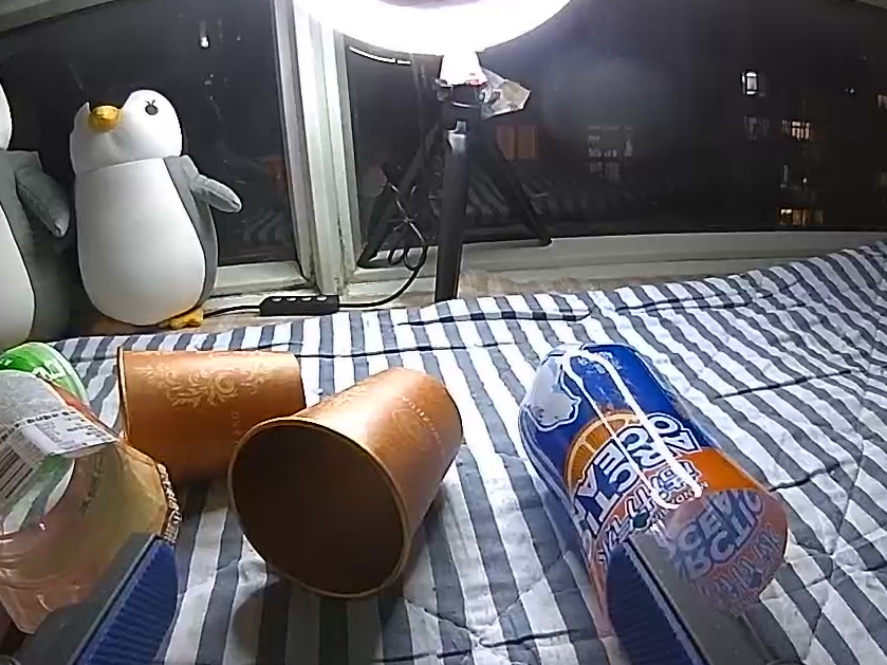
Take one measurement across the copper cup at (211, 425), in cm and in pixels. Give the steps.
Actual size ≈ 5.8 cm
Edges: (211, 478), (212, 351)
Size in the image = sqrt((212 - 211)^2 + (478 - 351)^2) = 127 px
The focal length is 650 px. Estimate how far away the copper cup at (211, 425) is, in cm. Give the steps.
Distance from the camera = focal length * actual size / size in the image = 650 * 5.8 / 127 = 29.7 cm
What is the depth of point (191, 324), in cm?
55.6
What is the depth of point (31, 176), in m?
0.500
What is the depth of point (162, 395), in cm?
27.2
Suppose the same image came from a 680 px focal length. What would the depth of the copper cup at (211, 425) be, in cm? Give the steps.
Distance from the camera = focal length * actual size / size in the image = 680 * 5.8 / 127 = 31.1 cm
